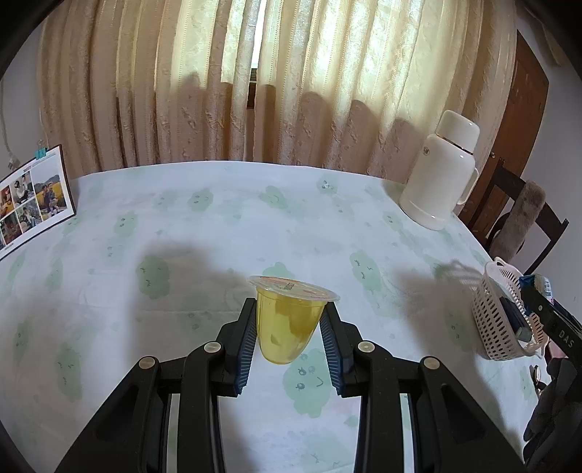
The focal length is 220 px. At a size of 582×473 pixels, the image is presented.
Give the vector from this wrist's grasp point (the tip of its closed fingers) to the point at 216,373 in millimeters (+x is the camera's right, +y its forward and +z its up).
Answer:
(-25, -64, -9)

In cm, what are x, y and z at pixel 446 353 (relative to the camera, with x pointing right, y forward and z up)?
(19.6, 20.5, -13.2)

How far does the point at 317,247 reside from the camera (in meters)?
0.306

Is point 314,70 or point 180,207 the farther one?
point 314,70

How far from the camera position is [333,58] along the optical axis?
60.0 centimetres

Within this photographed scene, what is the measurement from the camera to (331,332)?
86mm

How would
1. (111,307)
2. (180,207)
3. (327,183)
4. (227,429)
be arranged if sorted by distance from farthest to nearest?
(327,183) > (180,207) > (111,307) > (227,429)

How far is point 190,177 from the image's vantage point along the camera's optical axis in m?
0.369

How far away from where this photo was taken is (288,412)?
0.153 metres

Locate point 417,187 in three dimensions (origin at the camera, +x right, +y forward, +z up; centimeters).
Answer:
(25.8, 39.0, 12.1)

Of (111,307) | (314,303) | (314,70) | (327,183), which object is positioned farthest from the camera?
(314,70)

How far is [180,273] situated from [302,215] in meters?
0.202

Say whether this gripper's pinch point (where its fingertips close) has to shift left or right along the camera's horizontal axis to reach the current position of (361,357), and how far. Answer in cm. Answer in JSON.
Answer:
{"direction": "right", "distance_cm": 2.6}

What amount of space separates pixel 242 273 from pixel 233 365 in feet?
0.630

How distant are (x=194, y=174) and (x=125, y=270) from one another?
8.66 inches

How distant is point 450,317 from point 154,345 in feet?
1.199

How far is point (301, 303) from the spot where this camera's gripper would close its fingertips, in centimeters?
3.7

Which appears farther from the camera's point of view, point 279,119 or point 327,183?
point 279,119

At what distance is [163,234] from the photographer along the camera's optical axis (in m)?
0.280

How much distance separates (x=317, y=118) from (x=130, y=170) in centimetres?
71.6

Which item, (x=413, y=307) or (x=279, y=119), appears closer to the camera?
(x=413, y=307)

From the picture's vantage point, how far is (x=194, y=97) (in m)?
0.644

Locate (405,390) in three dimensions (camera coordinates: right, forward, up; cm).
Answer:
(4.2, 6.1, -5.2)

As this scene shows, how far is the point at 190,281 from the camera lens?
235mm

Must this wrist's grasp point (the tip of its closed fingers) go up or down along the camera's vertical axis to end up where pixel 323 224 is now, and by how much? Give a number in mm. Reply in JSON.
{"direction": "up", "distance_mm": 70}

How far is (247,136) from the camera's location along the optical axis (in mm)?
827

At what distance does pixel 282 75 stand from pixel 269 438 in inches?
33.30
